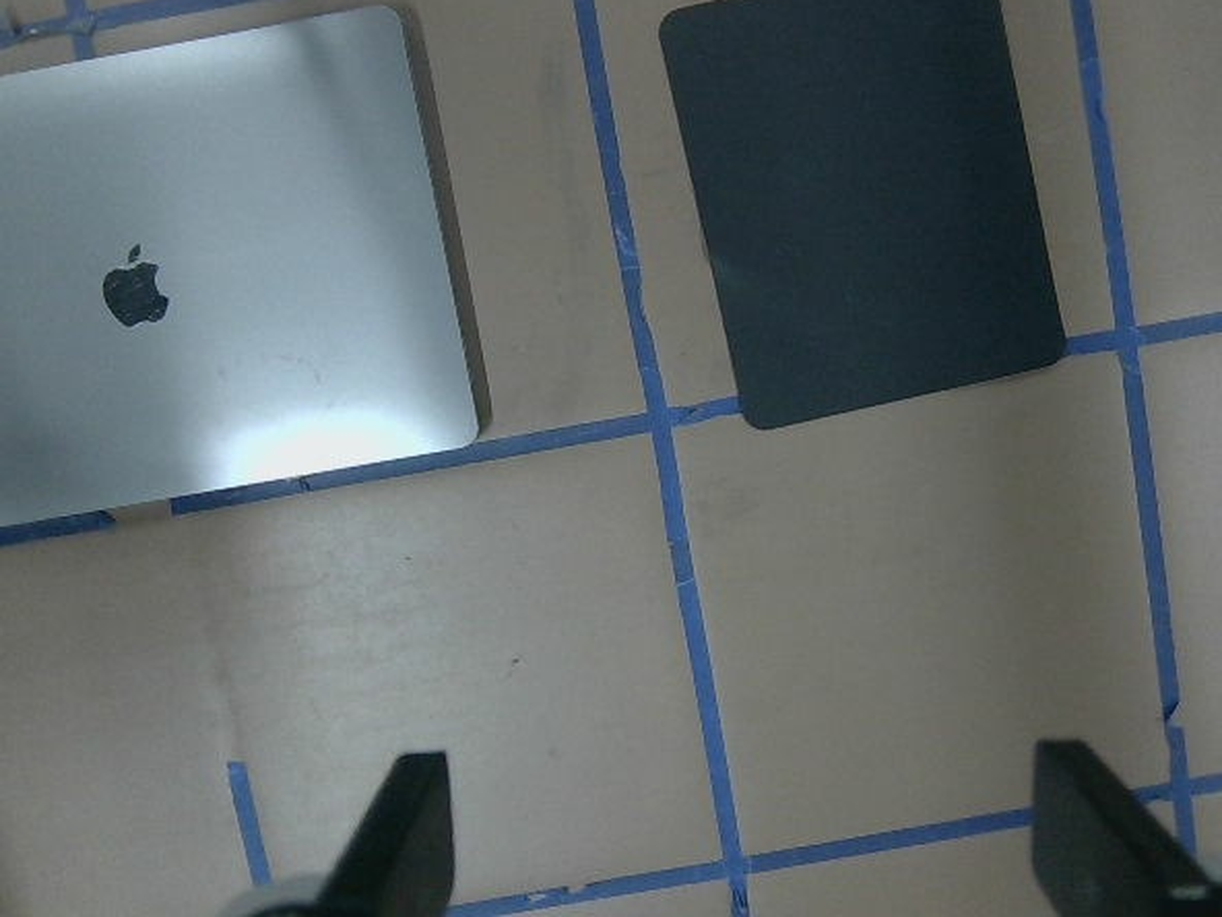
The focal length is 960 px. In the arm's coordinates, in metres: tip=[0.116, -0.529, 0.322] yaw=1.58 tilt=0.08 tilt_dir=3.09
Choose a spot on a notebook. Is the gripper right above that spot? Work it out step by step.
Notebook: pixel (205, 257)
Going straight down, the gripper lands at: (688, 517)
Gap right in the image ≈ -0.234 m
Gap up in the image ≈ 0.135 m
Image right, in the arm's axes = (cos(yaw), sin(yaw)) = (cos(1.58), sin(1.58)) = (-0.009, 1.000)
Image up, in the arm's axes = (-sin(yaw), cos(yaw)) = (-1.000, -0.009)
Move = gap right · image right + gap up · image up = -0.234 · (-0.009, 1.000) + 0.135 · (-1.000, -0.009) = (-0.133, -0.235) m
Goal = tip + move = (0.116, -0.529) + (-0.133, -0.235) = (-0.017, -0.764) m
Distance to move = √((-0.133)² + (-0.235)²) = 0.270 m
Lined up (within 0.02 m)? 0.270 ≥ 0.02, so no
